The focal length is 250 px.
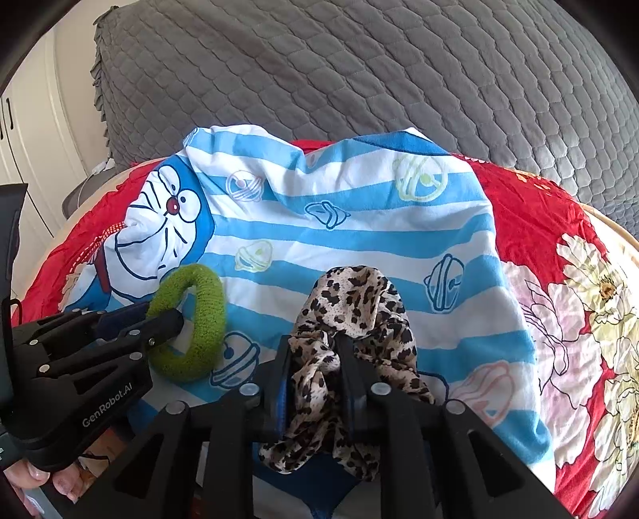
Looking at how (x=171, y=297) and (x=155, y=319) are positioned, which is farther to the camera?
(x=171, y=297)

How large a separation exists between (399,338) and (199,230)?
0.21 m

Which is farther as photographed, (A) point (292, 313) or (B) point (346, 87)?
(B) point (346, 87)

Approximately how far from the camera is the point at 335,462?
93 millimetres

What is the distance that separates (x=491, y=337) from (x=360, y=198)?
0.12 meters

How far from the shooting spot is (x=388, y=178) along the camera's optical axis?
0.15 m

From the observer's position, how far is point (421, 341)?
13.1cm

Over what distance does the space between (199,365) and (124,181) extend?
46.0 centimetres

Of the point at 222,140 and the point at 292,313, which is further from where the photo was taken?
the point at 222,140

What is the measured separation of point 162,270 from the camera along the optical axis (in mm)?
194

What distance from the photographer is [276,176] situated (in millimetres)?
190

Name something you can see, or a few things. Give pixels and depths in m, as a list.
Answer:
- leopard-print scrunchie [356,319]: 0.116 m

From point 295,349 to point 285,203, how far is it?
0.14 meters

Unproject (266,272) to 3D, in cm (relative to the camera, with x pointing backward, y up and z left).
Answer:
(-17.9, 0.5, 3.8)

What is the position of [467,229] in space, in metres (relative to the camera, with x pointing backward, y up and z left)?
(-0.139, 0.033, -0.099)

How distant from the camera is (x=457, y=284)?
130 mm

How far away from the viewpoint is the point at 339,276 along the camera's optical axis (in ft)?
0.42

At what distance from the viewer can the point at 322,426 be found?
7.9cm
